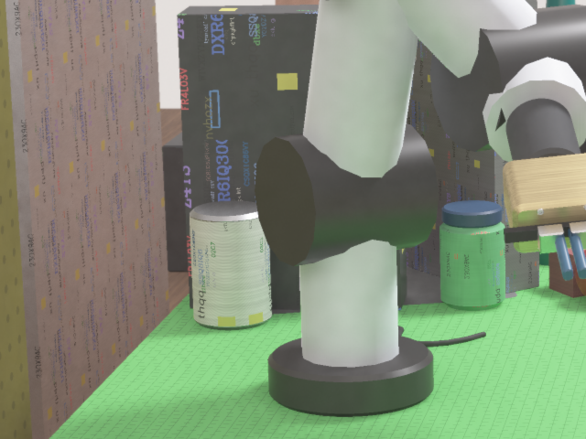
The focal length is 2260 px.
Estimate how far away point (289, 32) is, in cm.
211.8
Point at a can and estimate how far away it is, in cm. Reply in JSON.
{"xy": [229, 266], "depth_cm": 209.7}
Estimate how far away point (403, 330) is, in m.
2.08
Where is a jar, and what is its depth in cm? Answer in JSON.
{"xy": [472, 255], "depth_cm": 213.6}
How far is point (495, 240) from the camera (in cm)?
214.1
